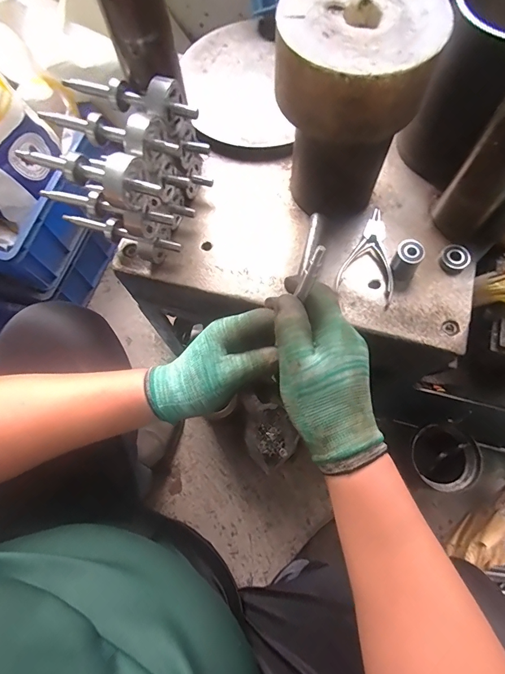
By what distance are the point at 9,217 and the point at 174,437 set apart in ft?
1.98

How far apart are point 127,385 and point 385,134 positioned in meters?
0.34

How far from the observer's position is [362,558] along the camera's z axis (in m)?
0.28

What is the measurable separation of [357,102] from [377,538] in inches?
13.80

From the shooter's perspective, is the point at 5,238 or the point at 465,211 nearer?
the point at 465,211

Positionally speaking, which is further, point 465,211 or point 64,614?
point 465,211

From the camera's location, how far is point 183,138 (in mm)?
445

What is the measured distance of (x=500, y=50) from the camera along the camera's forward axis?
0.39 meters

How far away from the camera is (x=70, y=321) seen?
47.5cm

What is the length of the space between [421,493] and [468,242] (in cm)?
54.4

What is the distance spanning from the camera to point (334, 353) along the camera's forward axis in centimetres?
28.5

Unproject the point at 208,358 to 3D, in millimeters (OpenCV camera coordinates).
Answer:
(-40, 20, 340)

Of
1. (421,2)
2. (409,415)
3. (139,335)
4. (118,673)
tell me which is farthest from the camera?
(139,335)

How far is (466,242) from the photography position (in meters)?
0.50

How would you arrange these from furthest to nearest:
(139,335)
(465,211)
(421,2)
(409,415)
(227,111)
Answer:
(139,335) > (409,415) > (227,111) > (465,211) > (421,2)

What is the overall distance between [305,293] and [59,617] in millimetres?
288

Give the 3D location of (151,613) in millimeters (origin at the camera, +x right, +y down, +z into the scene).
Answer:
(-81, 223, 302)

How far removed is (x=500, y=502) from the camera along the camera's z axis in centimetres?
69.1

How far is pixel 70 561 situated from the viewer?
1.019 ft

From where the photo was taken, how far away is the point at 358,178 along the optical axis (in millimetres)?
467

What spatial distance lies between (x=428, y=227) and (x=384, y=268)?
0.299 ft

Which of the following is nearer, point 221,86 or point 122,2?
point 122,2

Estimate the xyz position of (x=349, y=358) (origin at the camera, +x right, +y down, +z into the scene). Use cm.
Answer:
(7.4, 1.6, 28.7)
